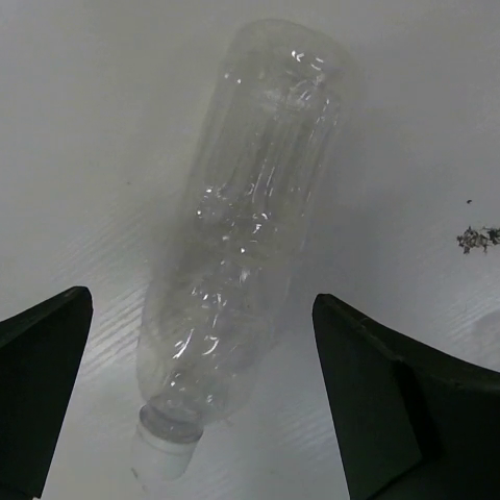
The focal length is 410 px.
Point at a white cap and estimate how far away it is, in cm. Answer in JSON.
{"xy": [159, 458], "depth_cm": 23.8}
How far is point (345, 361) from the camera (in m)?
0.11
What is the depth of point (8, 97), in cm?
22.9
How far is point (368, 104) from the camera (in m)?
0.22
